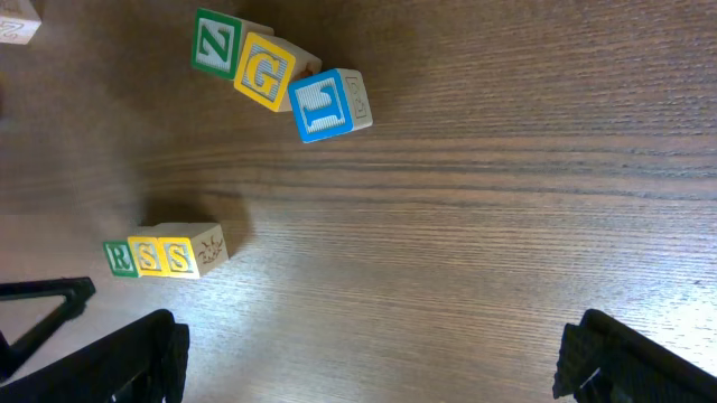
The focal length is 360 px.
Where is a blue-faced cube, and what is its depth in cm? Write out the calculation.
Location: (327, 95)
Edge pixels: (293, 113), (366, 94)
Apparent span = sqrt((366 - 293)^2 + (113 - 94)^2) = 75 px
Actual span ≈ 3.9 cm
Distance from the camera = focal length * actual span / apparent span = 360 * 3.9 / 75 = 18.7 cm
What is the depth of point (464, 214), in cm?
20.0
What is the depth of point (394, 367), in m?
0.246
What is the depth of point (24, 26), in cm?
27.1
